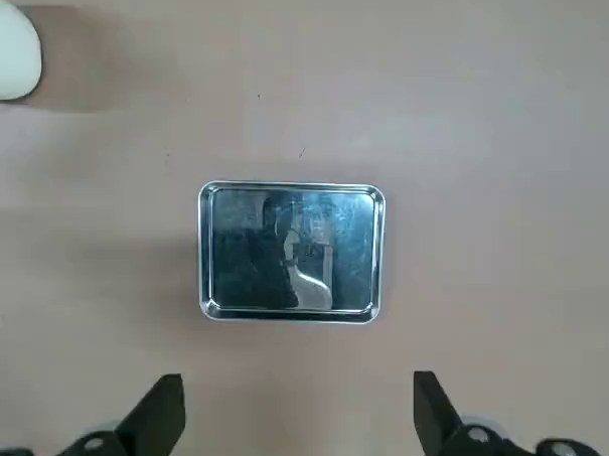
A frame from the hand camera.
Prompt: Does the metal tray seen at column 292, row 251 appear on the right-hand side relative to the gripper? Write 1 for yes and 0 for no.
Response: 0

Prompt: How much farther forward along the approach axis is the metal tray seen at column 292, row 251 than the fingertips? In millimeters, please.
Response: 421 mm.

